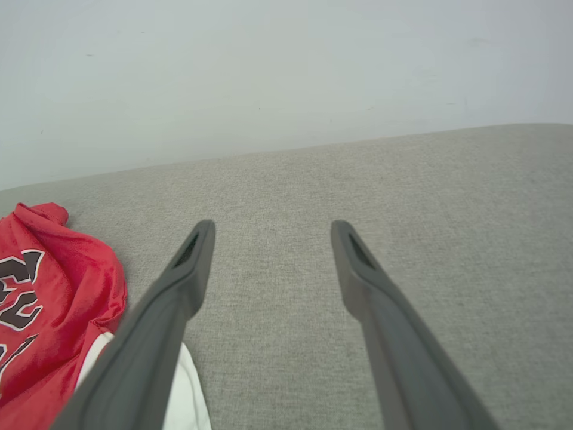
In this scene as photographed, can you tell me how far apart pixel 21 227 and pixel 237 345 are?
0.243m

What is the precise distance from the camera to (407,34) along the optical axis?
0.457m

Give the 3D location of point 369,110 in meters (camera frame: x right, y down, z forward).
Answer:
(0.151, -0.190, 0.536)

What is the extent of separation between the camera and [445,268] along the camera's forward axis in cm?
22.2

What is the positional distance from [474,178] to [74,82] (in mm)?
673

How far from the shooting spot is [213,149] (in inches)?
23.58

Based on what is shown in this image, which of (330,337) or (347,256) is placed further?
(330,337)

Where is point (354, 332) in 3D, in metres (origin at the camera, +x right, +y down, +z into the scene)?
(0.044, 0.078, 0.195)

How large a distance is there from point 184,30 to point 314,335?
50.6 centimetres

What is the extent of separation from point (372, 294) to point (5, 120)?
0.850m

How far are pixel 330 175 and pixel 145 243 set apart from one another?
21.5cm

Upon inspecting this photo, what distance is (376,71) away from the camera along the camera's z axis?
0.493 meters

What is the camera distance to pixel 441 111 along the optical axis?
0.531 metres

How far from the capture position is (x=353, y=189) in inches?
12.26

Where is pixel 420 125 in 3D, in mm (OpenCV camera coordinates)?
(247, -166, 547)

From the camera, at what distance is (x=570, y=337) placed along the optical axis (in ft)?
0.581

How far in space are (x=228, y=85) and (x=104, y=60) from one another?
9.10 inches

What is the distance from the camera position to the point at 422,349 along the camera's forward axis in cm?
6.7

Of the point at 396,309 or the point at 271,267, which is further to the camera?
the point at 271,267

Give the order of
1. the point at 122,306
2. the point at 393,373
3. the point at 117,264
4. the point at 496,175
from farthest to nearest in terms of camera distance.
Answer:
the point at 496,175 → the point at 117,264 → the point at 122,306 → the point at 393,373

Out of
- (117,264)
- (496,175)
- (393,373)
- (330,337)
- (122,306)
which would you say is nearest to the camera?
(393,373)

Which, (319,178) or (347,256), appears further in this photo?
(319,178)

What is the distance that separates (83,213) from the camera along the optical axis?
0.355 metres
